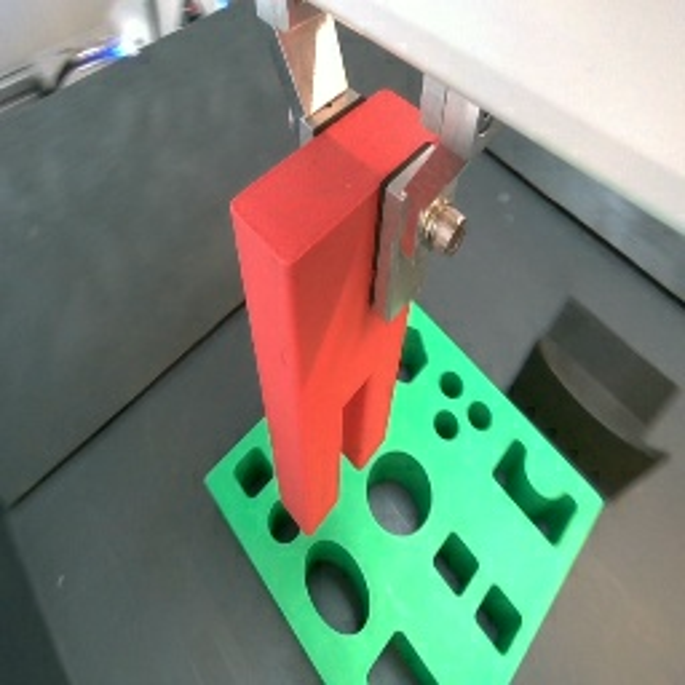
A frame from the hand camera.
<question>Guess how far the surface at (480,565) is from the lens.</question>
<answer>31.3 cm</answer>
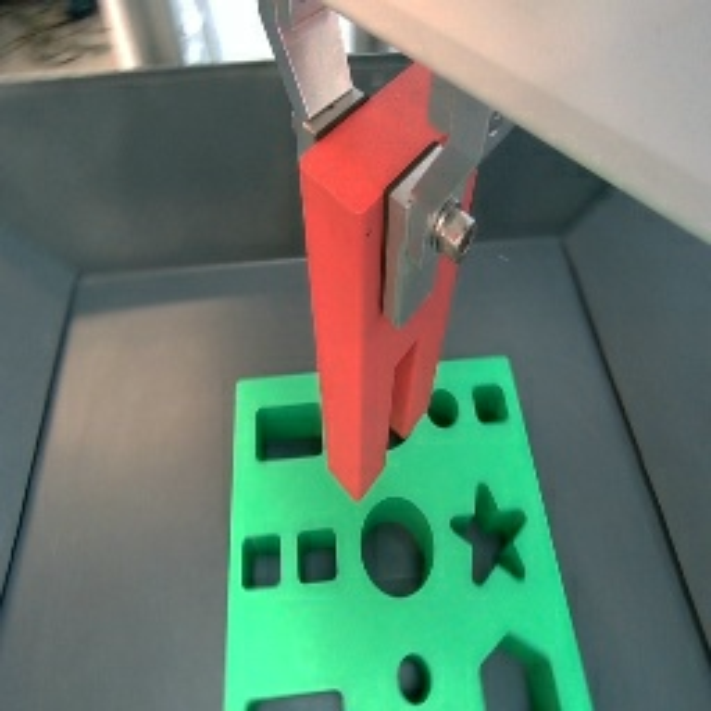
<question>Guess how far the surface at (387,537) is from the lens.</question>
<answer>35.7 cm</answer>
